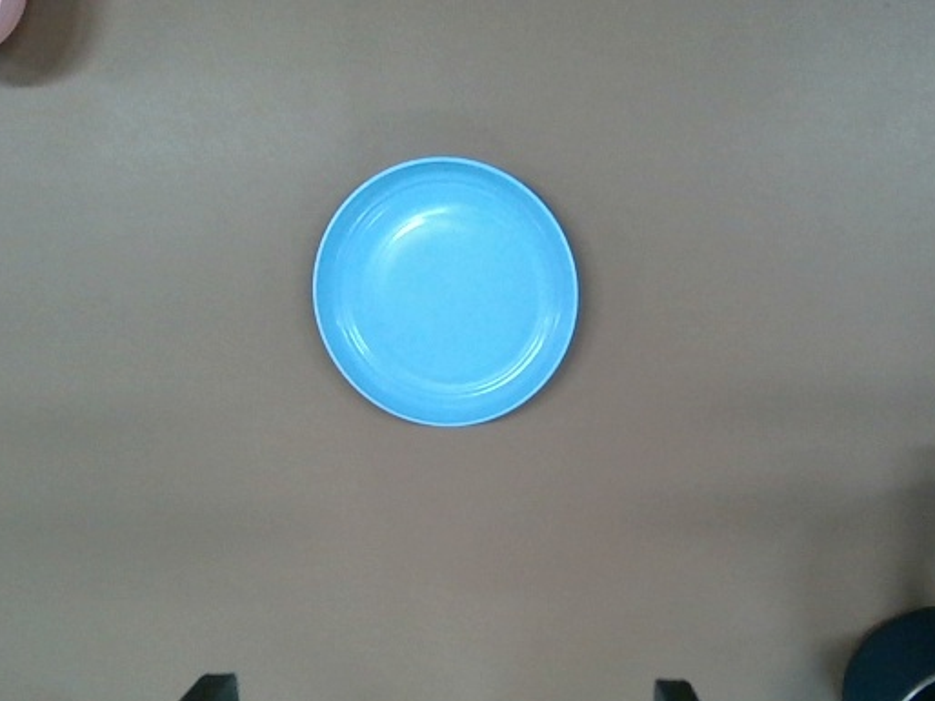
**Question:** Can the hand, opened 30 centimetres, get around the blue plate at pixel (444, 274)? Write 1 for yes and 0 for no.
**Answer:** 1

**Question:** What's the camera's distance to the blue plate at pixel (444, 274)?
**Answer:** Close to 21.1 inches.

